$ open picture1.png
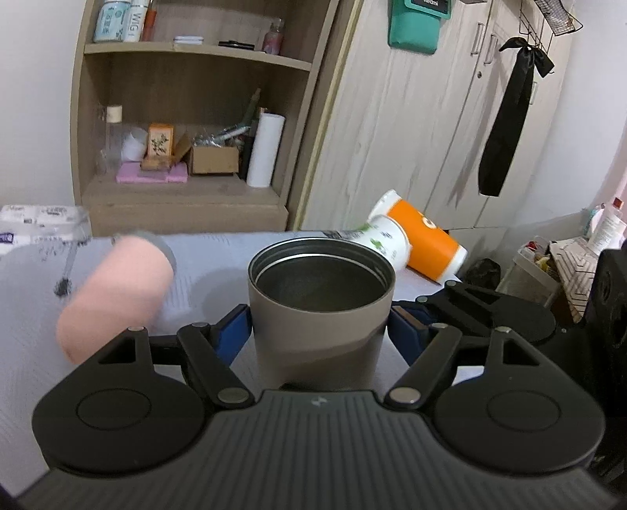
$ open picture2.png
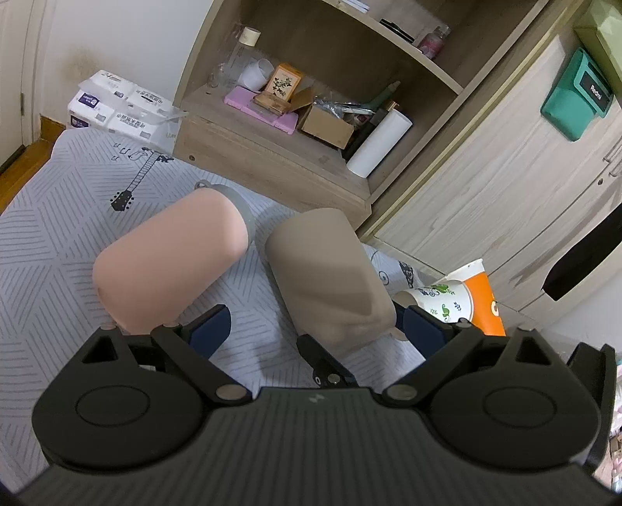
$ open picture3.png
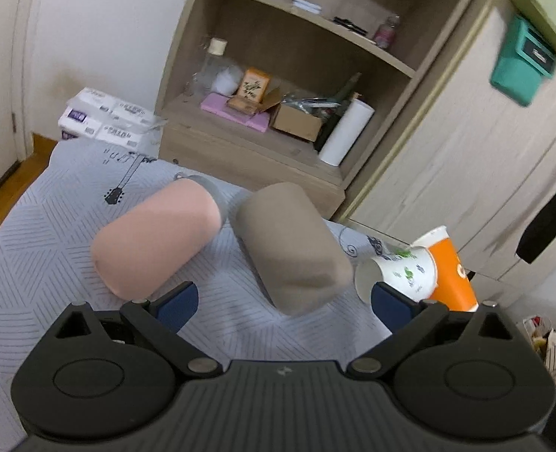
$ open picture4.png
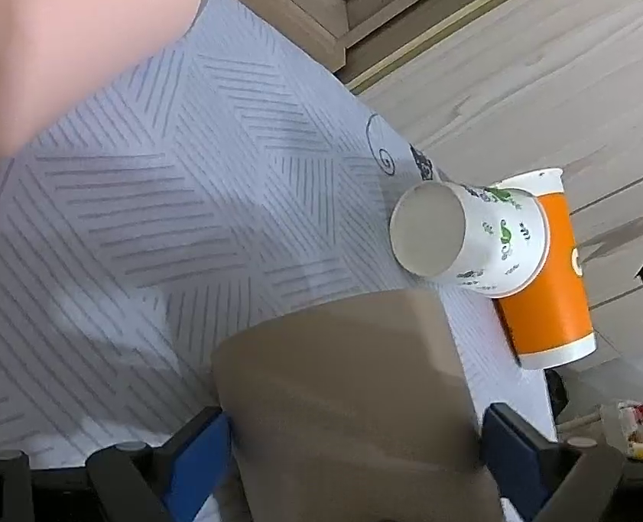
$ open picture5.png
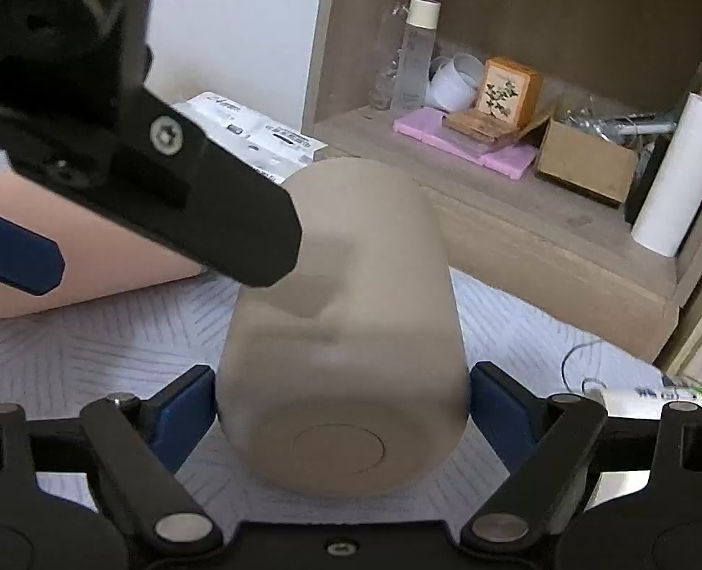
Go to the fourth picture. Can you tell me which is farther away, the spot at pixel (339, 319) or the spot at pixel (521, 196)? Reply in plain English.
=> the spot at pixel (521, 196)
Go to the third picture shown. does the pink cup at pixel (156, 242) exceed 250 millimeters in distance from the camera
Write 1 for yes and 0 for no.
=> 0
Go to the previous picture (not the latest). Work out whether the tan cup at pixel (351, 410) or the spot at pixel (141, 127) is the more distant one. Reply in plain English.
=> That would be the spot at pixel (141, 127).
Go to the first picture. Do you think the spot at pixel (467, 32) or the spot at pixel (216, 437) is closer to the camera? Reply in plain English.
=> That would be the spot at pixel (216, 437).
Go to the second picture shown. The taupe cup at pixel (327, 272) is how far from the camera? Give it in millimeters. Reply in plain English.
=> Around 200 millimeters.
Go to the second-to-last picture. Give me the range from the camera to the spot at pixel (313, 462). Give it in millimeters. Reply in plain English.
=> The depth is 134 millimeters.
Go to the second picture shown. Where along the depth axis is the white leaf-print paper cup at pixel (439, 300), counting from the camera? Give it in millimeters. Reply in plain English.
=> Its depth is about 270 millimeters.
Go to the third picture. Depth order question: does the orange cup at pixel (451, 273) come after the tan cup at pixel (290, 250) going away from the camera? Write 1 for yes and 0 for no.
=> 1
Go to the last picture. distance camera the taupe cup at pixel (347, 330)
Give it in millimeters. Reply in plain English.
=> Estimated at 118 millimeters.
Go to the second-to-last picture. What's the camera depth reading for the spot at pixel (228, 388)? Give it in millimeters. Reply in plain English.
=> Roughly 152 millimeters from the viewpoint.
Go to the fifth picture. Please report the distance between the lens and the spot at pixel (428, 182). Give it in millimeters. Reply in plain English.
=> 573 millimeters or so.
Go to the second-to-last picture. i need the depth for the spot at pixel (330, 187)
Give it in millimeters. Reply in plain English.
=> Roughly 293 millimeters from the viewpoint.
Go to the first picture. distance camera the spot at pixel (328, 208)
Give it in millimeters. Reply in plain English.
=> 667 millimeters, roughly.
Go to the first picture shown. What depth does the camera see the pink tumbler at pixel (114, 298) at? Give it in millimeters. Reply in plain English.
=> It's 152 millimeters away.
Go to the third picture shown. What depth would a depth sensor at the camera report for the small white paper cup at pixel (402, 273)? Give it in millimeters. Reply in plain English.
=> About 275 millimeters from the camera.
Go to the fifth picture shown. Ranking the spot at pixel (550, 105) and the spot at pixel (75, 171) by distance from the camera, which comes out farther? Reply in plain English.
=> The spot at pixel (550, 105), I'd say.
